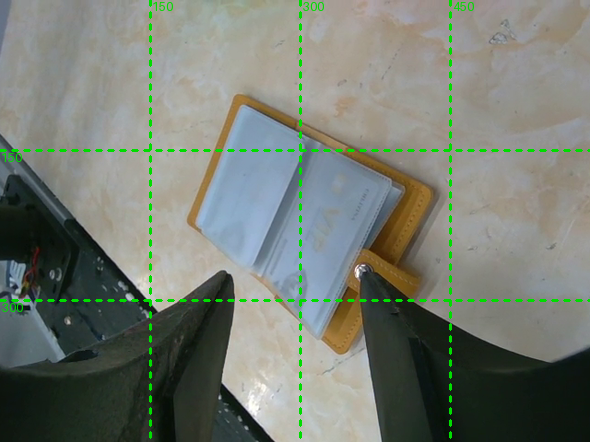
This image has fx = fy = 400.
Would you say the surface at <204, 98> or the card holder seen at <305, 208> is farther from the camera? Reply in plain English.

Farther: the surface at <204, 98>

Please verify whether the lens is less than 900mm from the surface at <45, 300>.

Yes.

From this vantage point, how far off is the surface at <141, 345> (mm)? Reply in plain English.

Estimated at 81mm.

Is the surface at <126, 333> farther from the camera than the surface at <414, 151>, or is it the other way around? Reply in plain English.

My answer is the surface at <414, 151>.

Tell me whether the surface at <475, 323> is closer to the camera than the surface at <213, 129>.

Yes.

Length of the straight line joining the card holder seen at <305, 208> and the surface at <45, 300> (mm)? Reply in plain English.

roughly 363mm

